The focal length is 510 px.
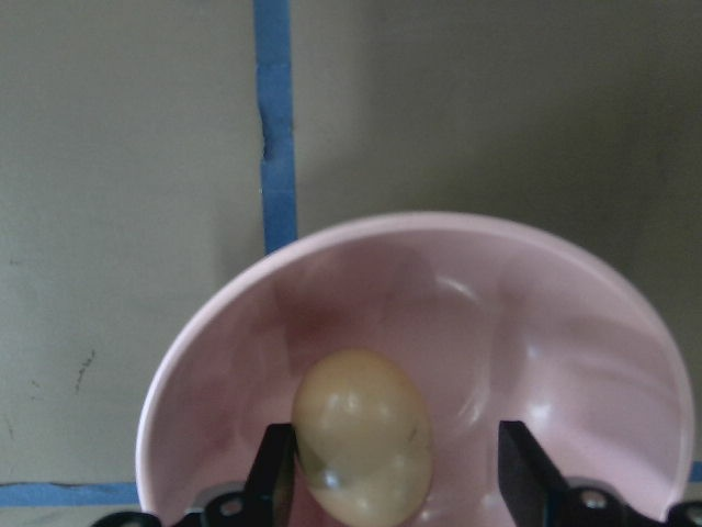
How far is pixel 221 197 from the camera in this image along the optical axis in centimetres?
15.5

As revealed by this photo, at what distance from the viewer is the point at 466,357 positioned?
0.169 metres

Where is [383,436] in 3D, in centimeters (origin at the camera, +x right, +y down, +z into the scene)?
(0.8, 5.0, 14.7)

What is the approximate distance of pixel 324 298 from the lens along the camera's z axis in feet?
0.508

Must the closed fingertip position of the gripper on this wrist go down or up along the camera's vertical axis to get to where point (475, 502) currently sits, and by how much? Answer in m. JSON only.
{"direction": "down", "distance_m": 0.022}

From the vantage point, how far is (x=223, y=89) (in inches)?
5.78

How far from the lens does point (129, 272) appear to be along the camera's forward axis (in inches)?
6.39

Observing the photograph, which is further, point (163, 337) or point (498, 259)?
point (163, 337)

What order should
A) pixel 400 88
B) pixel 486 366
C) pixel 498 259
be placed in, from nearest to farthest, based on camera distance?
pixel 498 259 < pixel 400 88 < pixel 486 366

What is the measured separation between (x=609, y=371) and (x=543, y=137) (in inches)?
2.78

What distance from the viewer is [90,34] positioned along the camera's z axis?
5.57 inches

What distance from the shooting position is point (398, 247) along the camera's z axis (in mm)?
142

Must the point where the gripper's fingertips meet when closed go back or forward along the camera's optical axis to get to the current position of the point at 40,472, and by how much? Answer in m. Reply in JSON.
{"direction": "forward", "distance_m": 0.026}

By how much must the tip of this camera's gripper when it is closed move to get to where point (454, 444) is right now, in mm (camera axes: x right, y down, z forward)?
(23, 5, 16)

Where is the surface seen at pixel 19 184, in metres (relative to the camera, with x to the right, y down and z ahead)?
(-0.102, -0.024, 0.154)

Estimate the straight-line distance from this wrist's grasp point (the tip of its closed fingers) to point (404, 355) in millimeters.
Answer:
29

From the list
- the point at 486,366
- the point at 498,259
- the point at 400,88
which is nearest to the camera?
the point at 498,259

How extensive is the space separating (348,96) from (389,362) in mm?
80

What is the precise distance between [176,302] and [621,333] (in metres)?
0.130

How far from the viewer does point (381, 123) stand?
0.151 metres

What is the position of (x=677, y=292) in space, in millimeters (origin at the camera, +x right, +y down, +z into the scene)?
(109, 10, 172)

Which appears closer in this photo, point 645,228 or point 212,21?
point 212,21

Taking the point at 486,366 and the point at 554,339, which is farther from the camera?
the point at 486,366

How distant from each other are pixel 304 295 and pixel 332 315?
14 mm

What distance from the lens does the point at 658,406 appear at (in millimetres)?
125

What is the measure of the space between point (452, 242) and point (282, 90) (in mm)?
68

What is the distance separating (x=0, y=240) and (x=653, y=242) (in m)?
0.209
